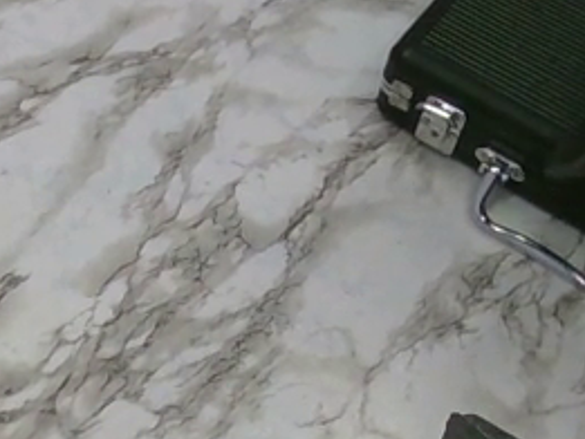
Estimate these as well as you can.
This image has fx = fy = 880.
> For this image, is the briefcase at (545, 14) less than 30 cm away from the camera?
No
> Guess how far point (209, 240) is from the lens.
About 56 cm
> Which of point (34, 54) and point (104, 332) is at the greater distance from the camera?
Point (34, 54)
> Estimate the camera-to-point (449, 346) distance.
About 54 cm
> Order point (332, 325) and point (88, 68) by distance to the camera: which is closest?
Point (332, 325)
